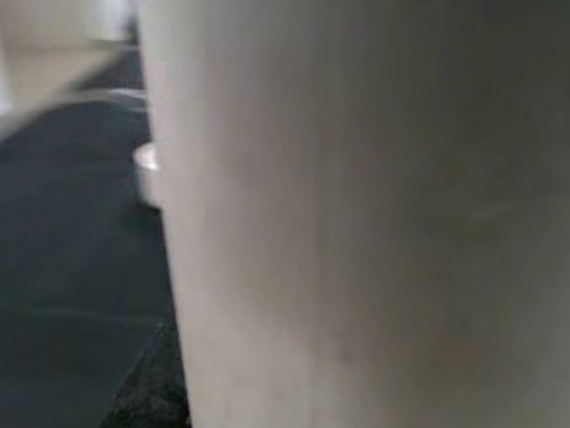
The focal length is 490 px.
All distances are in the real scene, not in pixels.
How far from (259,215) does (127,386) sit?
0.037 meters

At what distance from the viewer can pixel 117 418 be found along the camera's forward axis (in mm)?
63

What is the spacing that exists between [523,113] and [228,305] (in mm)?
35

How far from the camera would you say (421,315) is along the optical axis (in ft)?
0.159

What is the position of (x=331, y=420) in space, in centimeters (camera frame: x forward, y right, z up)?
(5.4, 0.5, -2.3)

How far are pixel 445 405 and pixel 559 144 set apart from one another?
29mm

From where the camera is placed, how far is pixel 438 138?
0.042 metres

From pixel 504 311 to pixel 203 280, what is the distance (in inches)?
1.26

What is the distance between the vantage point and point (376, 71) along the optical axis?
1.64 inches

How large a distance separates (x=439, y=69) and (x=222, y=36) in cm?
1.9

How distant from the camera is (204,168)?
1.97 inches

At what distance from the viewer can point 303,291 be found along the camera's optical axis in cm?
5.0

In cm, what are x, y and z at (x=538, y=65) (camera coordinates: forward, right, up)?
(4.0, 2.1, 1.2)

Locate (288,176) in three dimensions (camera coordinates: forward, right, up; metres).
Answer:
(0.047, 0.000, 0.004)

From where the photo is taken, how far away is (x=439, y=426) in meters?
0.053

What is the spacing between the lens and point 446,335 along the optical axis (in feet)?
0.160

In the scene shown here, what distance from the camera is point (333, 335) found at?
5.1cm
